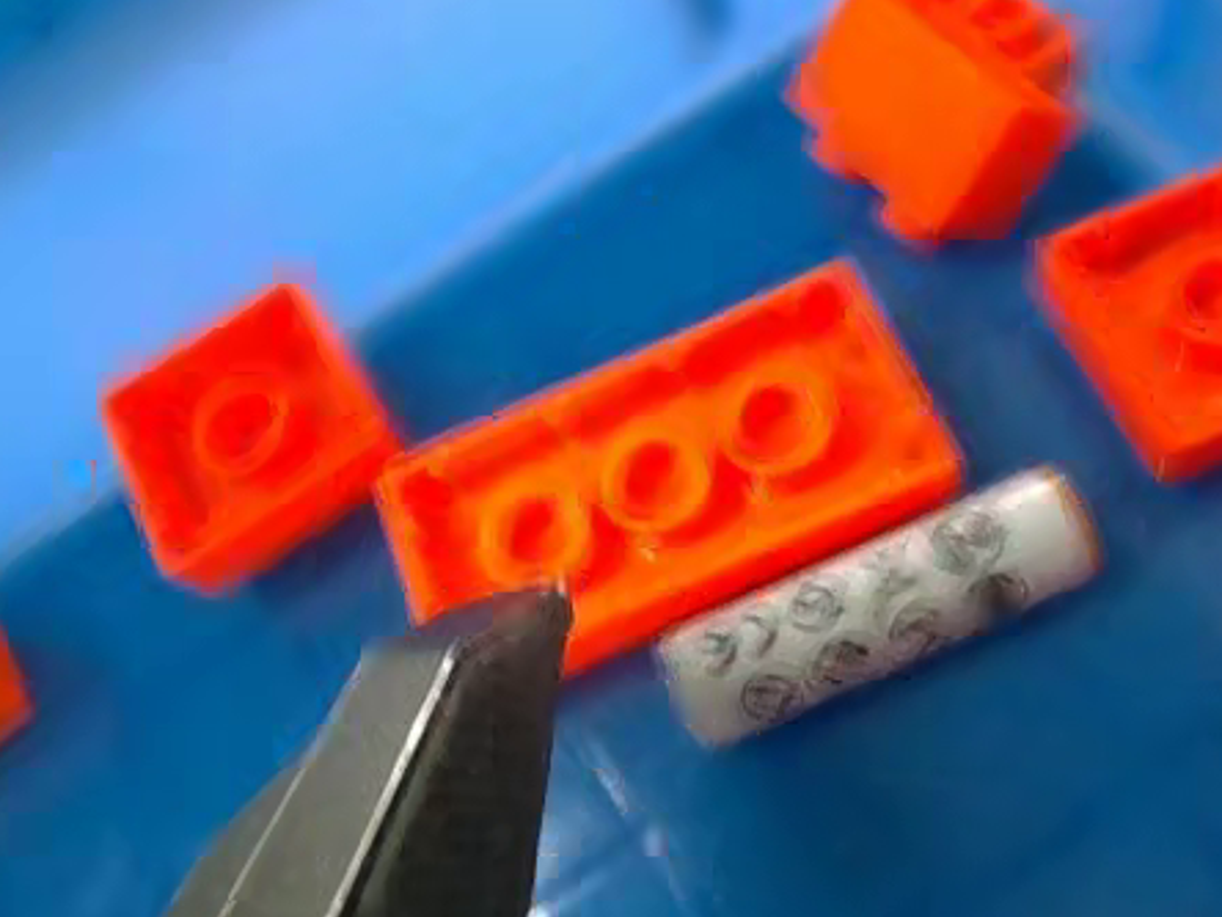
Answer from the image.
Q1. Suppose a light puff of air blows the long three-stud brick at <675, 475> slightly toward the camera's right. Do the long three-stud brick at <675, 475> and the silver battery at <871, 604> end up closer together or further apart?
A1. Closer together.

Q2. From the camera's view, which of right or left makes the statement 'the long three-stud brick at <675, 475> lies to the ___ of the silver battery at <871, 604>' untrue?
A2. Right.

